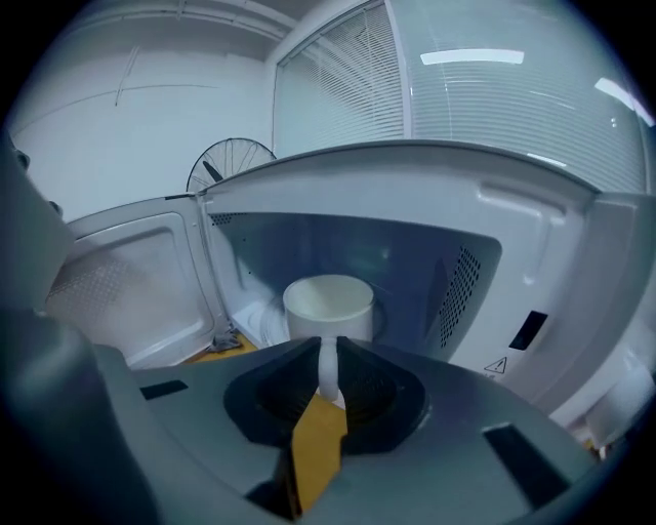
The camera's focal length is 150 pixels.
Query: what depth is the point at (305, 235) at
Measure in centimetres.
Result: 39.8 cm
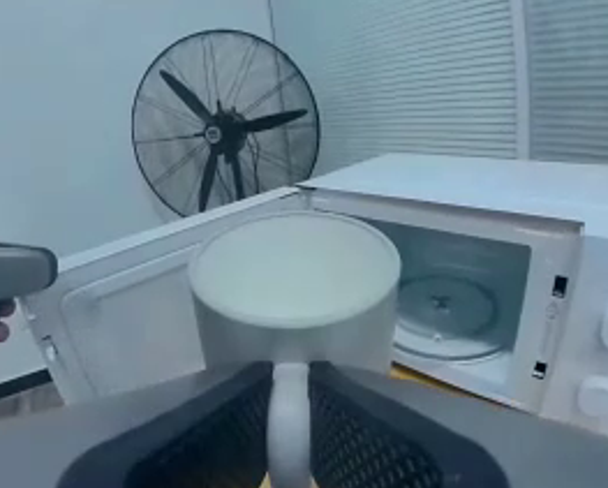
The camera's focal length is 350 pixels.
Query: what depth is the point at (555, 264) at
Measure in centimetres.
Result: 29.2 cm
